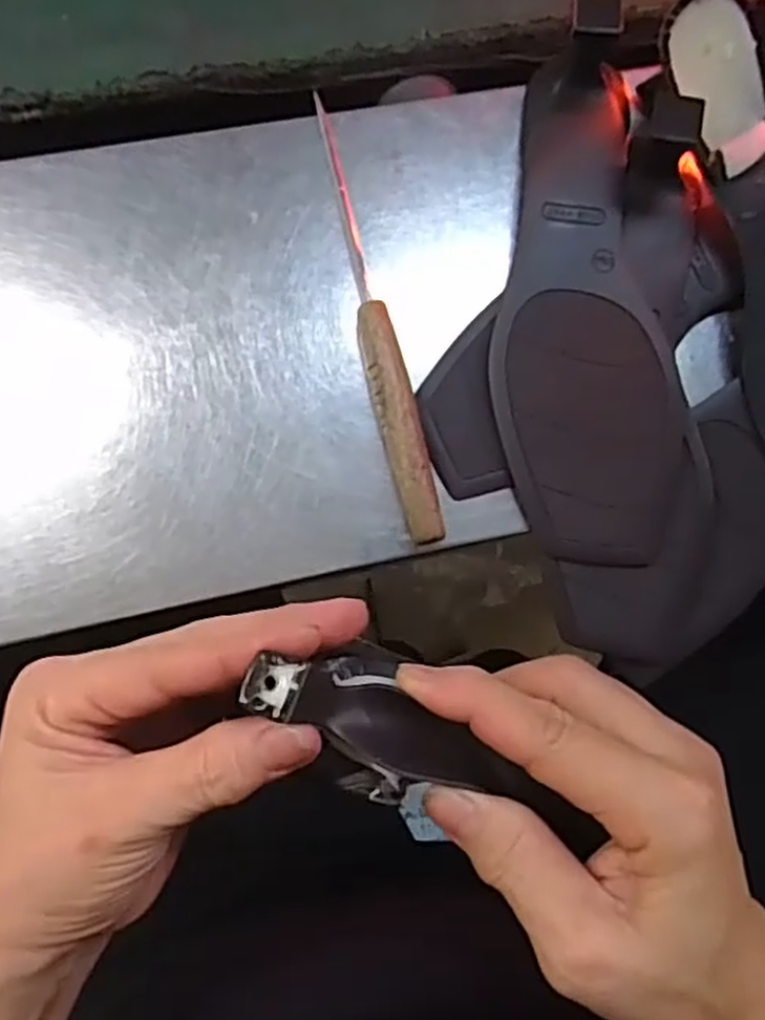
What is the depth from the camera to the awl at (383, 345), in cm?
33.2
